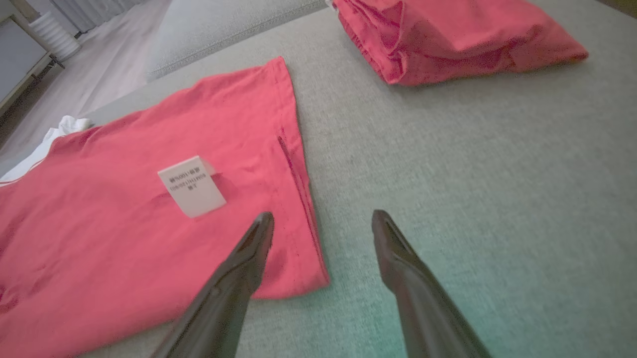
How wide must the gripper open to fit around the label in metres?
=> 0.027 m.
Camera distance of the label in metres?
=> 0.148 m.
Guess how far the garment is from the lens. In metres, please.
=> 0.193 m.
